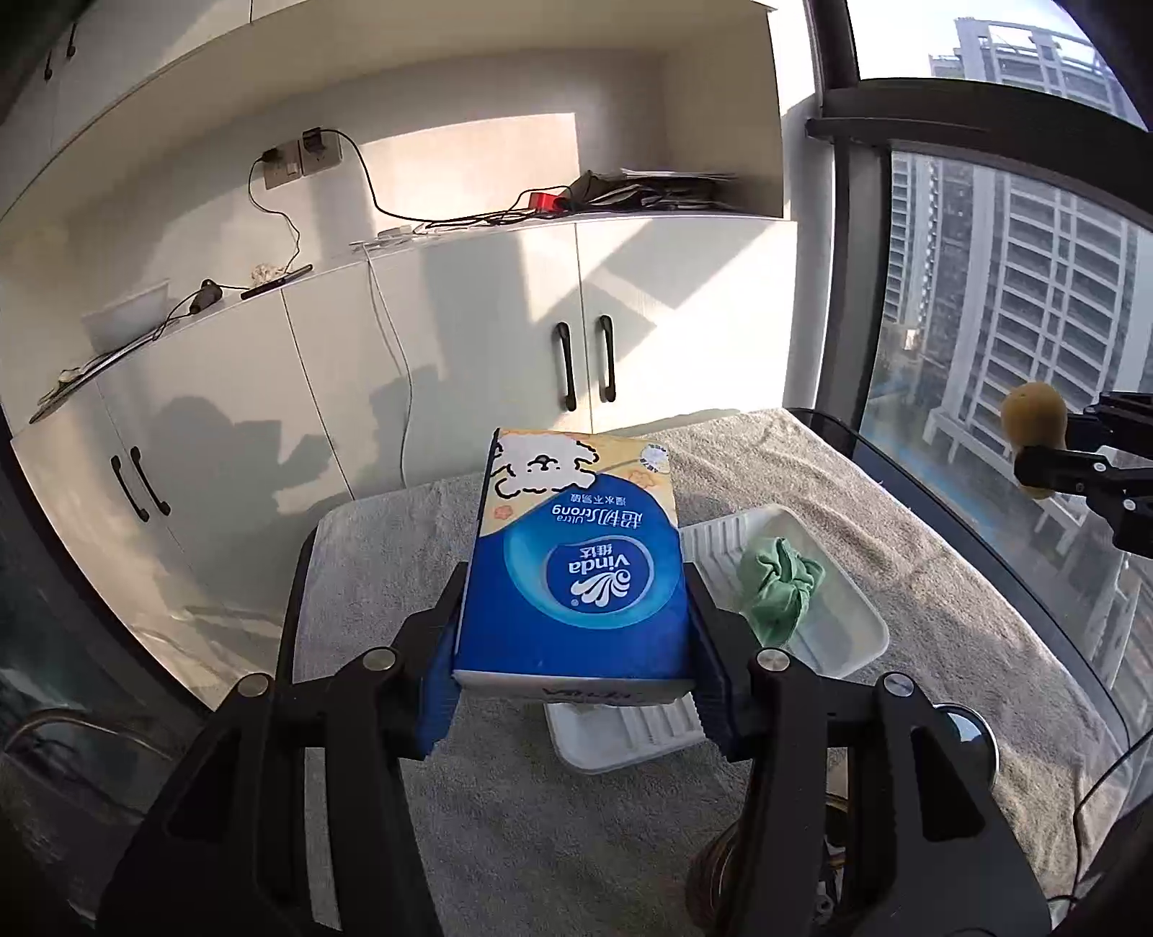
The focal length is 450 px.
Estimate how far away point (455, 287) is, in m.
0.512
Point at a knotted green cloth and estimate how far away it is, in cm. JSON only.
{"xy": [778, 580], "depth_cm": 32.0}
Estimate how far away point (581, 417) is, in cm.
66.1
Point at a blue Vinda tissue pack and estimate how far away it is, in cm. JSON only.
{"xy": [574, 597], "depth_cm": 9.2}
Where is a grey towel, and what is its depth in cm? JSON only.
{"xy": [514, 821], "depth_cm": 22.2}
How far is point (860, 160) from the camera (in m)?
0.479
